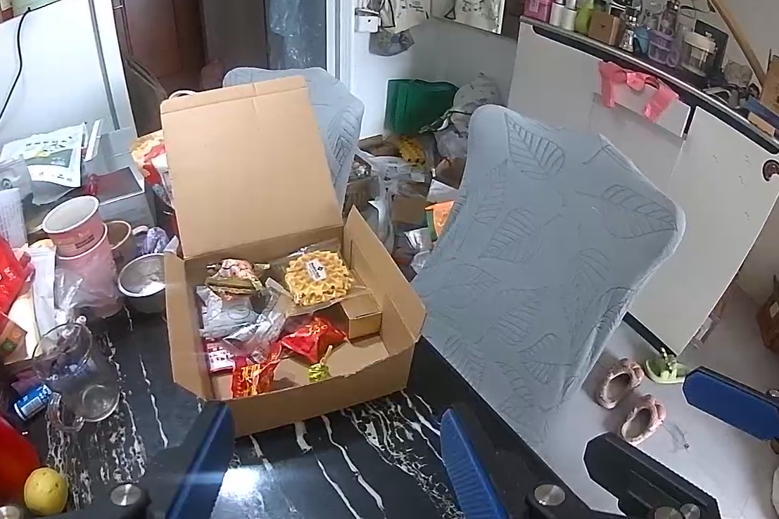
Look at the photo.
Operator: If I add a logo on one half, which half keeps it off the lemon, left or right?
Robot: Right.
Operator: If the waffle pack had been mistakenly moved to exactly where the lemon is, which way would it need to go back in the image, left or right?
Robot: Right.
